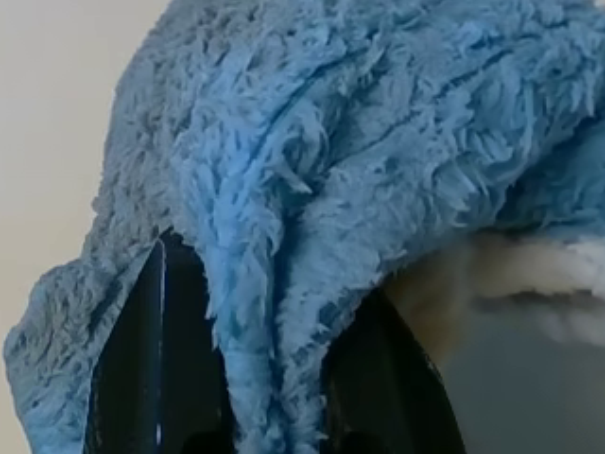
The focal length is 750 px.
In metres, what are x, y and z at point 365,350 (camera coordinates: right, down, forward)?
(0.007, 0.014, 0.086)

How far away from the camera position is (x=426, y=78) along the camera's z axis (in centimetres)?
8.9

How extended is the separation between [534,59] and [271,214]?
36 millimetres

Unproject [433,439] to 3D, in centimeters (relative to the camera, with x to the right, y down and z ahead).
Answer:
(1.3, 2.1, 7.8)

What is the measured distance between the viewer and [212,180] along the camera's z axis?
0.292 feet

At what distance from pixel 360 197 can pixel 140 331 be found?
29 millimetres

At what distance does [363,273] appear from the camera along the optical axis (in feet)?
0.273

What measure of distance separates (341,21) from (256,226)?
28 millimetres

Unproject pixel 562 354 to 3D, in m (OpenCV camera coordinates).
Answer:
(0.058, 0.029, 0.180)

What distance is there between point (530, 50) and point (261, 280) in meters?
0.042

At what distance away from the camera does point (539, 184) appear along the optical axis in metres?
0.109

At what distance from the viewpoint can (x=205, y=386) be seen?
0.078 m

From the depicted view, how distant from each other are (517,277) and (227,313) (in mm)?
49

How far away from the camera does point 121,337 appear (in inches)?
3.38

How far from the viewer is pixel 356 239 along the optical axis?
0.276 feet

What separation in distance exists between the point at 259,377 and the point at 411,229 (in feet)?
0.076

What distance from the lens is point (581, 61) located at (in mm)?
93

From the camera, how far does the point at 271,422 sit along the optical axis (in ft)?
0.257
